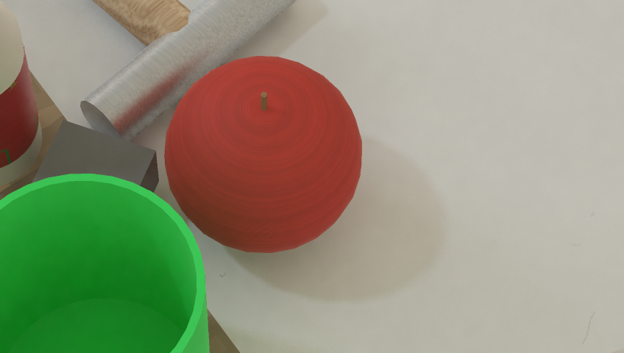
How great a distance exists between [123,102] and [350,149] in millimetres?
108

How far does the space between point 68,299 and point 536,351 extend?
7.69 inches

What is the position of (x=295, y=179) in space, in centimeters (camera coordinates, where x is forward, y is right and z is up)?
(68.4, -0.7, -0.1)

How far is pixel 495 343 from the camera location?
72.4cm

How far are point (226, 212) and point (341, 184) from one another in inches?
1.88

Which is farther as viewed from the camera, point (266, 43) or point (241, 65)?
point (266, 43)

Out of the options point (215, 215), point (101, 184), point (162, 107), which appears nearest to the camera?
point (101, 184)

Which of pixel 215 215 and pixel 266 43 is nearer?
pixel 215 215

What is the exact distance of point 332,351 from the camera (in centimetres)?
72.0

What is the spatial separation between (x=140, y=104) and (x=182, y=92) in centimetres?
2.3

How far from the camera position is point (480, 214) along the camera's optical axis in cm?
75.3

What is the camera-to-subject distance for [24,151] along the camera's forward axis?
743 mm

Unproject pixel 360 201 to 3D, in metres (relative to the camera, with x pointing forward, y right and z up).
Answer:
(0.754, 0.021, -0.011)

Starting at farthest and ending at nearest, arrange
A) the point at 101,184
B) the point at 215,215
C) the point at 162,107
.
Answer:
the point at 162,107
the point at 215,215
the point at 101,184

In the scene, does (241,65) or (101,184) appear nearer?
(101,184)

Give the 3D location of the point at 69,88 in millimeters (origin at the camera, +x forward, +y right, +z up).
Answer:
(777, -108, 39)

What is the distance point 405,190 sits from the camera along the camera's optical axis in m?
0.757

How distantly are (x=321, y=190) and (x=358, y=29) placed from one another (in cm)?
12.9

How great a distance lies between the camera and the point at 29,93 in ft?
2.366

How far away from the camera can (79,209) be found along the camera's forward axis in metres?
0.653

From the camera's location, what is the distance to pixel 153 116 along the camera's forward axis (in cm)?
75.5

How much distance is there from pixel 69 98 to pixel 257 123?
0.125 m

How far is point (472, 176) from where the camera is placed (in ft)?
2.498
